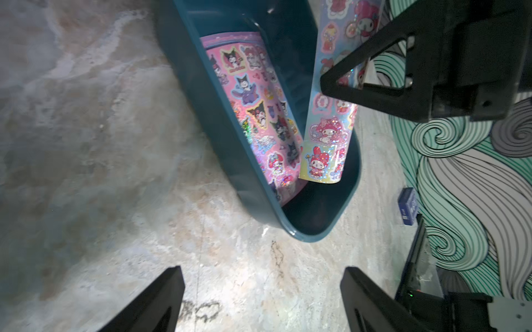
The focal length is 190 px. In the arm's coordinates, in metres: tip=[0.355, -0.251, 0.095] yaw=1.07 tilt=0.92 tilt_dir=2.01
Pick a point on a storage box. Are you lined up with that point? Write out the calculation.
Storage box: pixel (187, 20)
Where the gripper would land, going straight down: (201, 250)
Error right in the image ≈ -0.044 m
Error up in the image ≈ 0.134 m
Image right, in the arm's axes = (cos(yaw), sin(yaw)) = (cos(1.07), sin(1.07)) = (0.480, 0.877)
Image up, in the arm's axes = (-sin(yaw), cos(yaw)) = (-0.877, 0.480)
Move = error right * image right + error up * image up = -0.044 * (0.480, 0.877) + 0.134 * (-0.877, 0.480) = (-0.139, 0.026) m
Target = tip + move = (0.355, -0.251) + (-0.139, 0.026) = (0.216, -0.225) m
Distance to move = sqrt((-0.139)^2 + 0.026^2) = 0.141 m
Lined up (within 0.02 m)? 0.141 >= 0.02, so no
